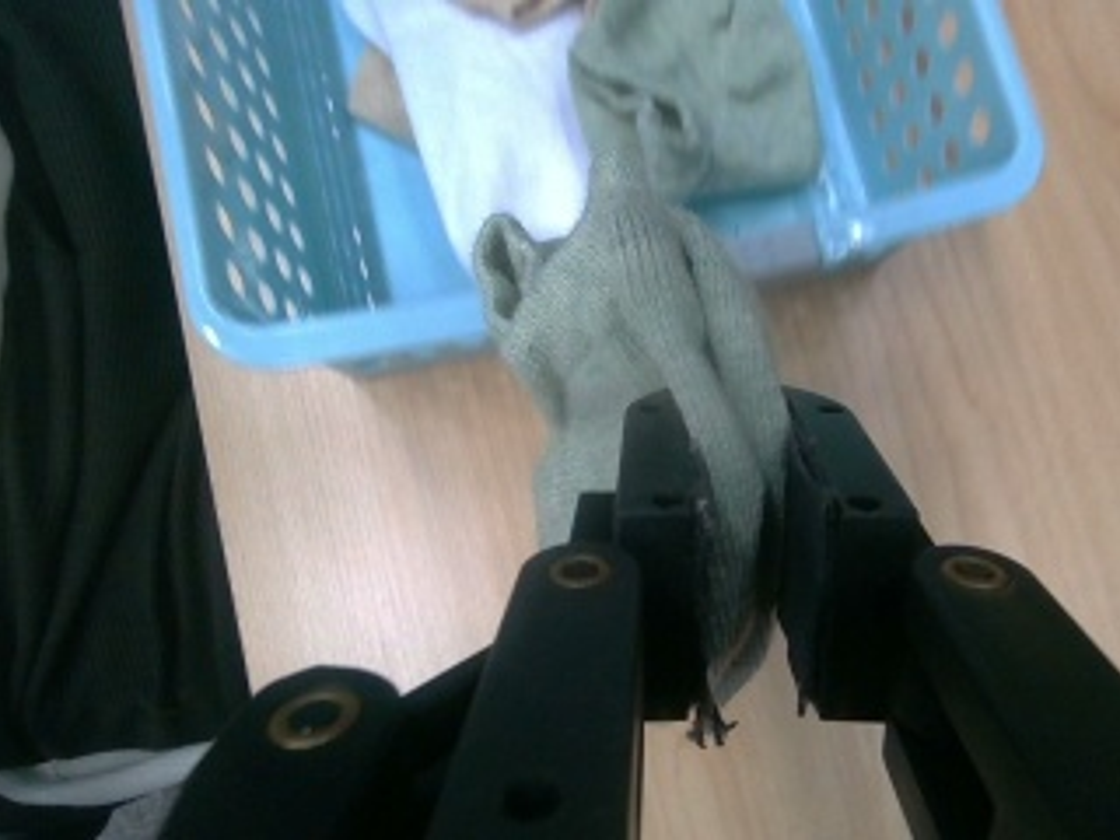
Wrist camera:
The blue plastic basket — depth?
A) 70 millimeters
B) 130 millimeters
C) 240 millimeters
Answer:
C
